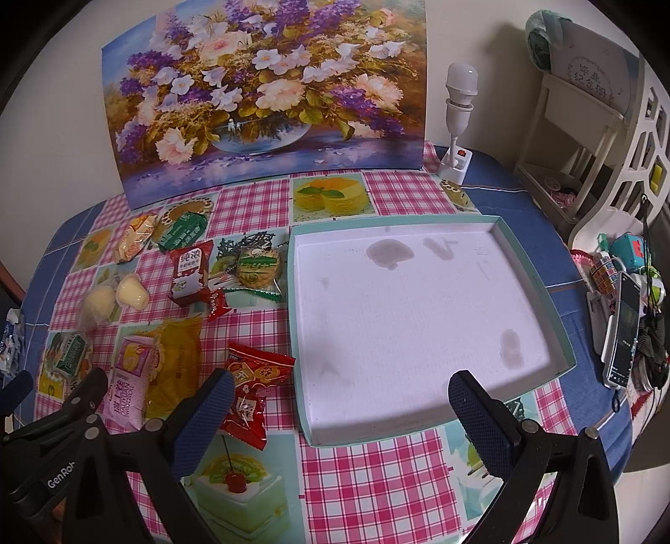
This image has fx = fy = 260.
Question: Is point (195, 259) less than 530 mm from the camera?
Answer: yes

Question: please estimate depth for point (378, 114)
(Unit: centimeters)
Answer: Estimated at 34 cm.

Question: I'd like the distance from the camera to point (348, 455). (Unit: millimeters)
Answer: Maybe 186 mm.

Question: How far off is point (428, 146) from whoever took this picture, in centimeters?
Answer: Roughly 46 cm from the viewpoint.

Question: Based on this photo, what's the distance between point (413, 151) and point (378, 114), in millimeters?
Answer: Roughly 93 mm.

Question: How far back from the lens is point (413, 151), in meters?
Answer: 0.39 m from the camera.

